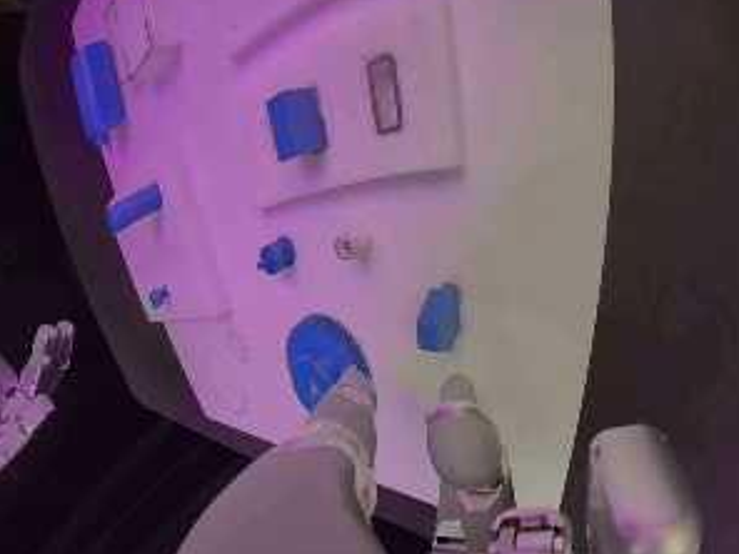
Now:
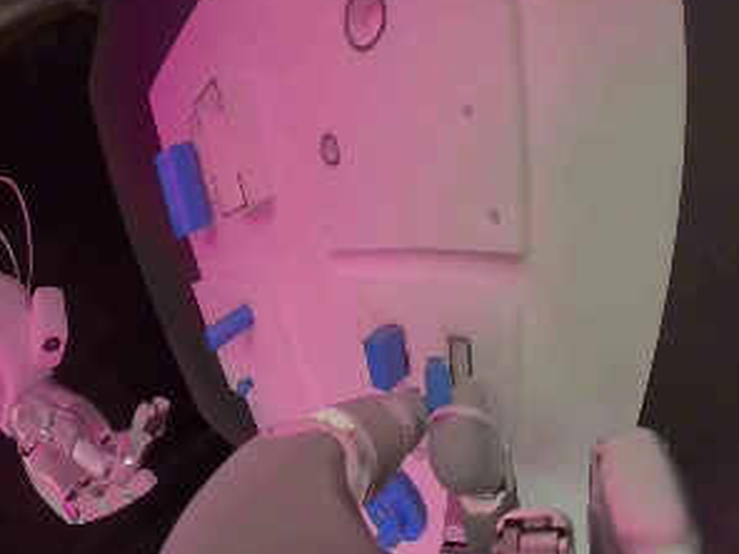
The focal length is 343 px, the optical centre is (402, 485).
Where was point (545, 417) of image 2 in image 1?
[494, 131]
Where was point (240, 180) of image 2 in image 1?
[148, 27]
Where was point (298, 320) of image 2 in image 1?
[208, 178]
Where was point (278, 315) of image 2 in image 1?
[187, 184]
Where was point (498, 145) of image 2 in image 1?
out of view
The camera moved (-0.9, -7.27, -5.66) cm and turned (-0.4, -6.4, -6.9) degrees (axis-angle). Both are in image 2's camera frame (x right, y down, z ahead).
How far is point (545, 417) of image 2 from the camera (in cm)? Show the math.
Same point in image 1: (494, 131)
Lens distortion: too large to triangulate
Depth ≈ 14.6 cm
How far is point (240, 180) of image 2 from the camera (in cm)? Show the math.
Same point in image 1: (148, 27)
Lens distortion: too large to triangulate
Depth ≈ 15.4 cm
